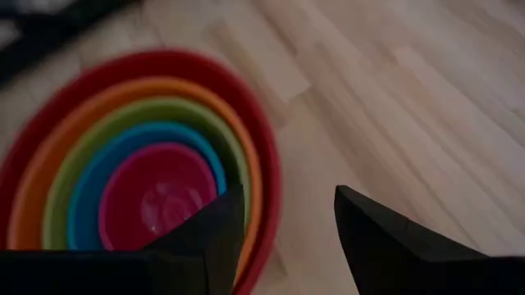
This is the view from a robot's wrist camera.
Is the red bowl at (165,64) left or right of the gripper, and by how much? Left: 106 mm
Along the approach direction, how far is the red bowl at (165,64) past the fingertips? 171 mm
My hand camera: how far up or down to the red bowl at (165,64) from my aim? Up: 42 mm
